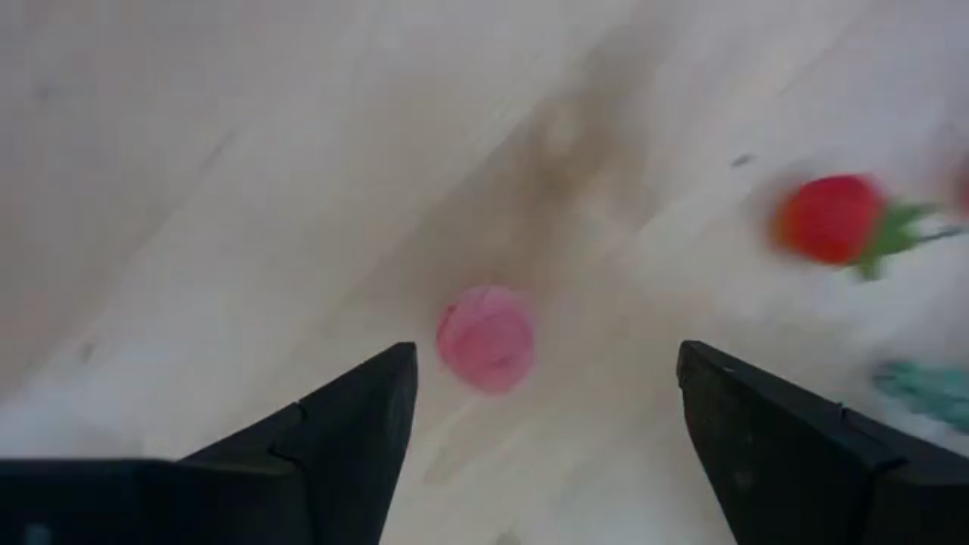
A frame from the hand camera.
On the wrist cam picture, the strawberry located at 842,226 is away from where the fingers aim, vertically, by 2.2 cm up.
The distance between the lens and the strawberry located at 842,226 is 13.9 cm.
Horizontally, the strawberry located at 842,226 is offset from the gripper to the right.
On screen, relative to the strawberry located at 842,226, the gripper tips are lower.
